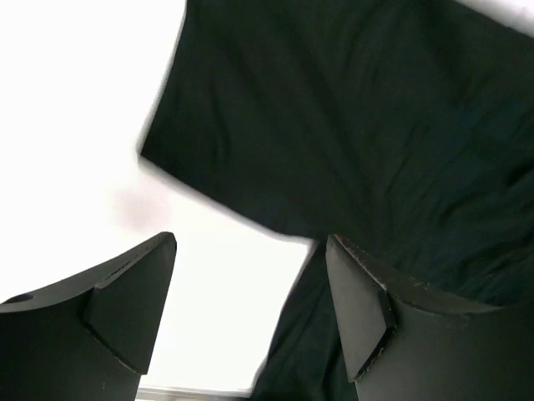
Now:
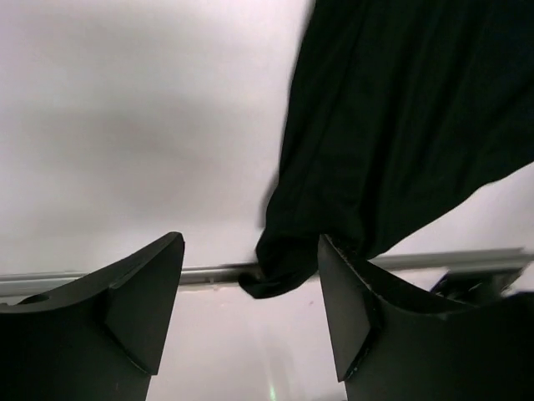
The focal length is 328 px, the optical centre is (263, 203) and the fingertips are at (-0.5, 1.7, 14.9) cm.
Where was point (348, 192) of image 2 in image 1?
[315, 369]
